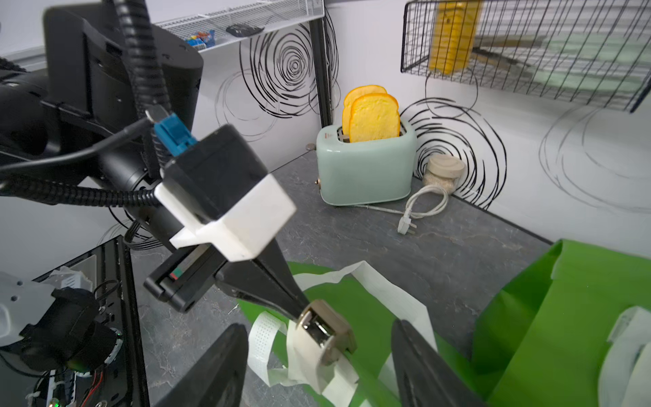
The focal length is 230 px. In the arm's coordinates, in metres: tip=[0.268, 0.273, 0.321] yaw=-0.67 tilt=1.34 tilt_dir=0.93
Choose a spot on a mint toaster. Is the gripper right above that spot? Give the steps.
Mint toaster: pixel (365, 170)
Spot straight below the gripper: below the image
Error right in the image ≈ 0.074 m
Error up in the image ≈ 0.394 m
Image right, in the arm's axes = (cos(yaw), sin(yaw)) = (cos(-0.67), sin(-0.67)) = (0.784, -0.621)
Image up, in the arm's axes = (-sin(yaw), cos(yaw)) = (0.621, 0.784)
Move = error right × image right + error up × image up = 0.074 × (0.784, -0.621) + 0.394 × (0.621, 0.784) = (0.303, 0.263) m
Goal = tip + move = (0.268, 0.273) + (0.303, 0.263) = (0.571, 0.536) m
Distance to move = √(0.303² + 0.263²) = 0.401 m
Lined up (within 0.02 m)? 0.401 ≥ 0.02, so no
